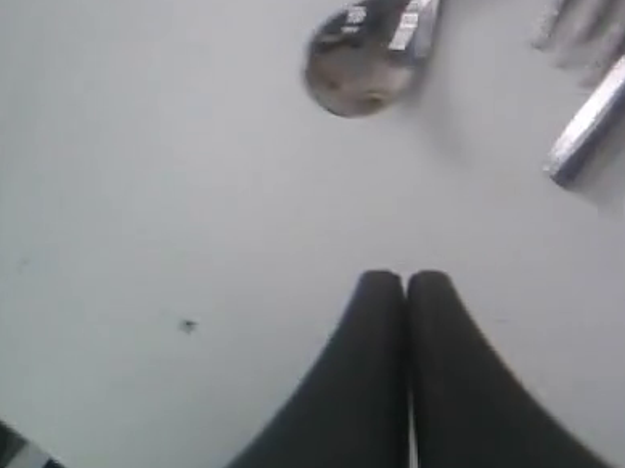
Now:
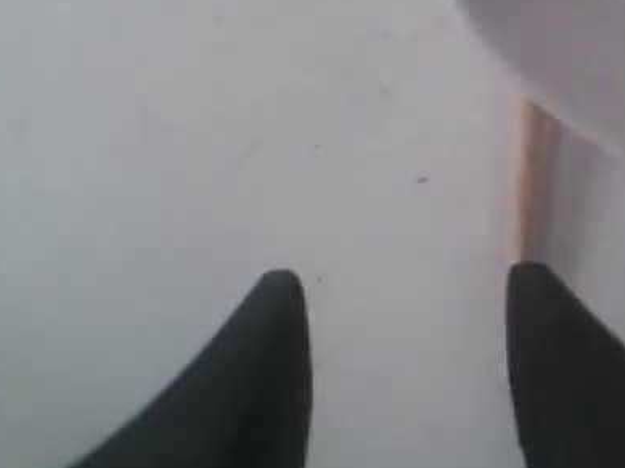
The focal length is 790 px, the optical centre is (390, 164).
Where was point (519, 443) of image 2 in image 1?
on the gripper
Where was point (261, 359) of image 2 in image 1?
on the gripper
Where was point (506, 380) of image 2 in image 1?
on the gripper
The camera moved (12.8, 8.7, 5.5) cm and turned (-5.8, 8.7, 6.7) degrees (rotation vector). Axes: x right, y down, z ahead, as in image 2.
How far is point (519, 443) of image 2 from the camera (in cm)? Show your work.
In image 1: it moves with the camera, so can't triangulate
Estimated depth ≈ 9.4 cm
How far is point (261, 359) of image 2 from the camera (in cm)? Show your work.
In image 1: it moves with the camera, so can't triangulate
Estimated depth ≈ 10.0 cm
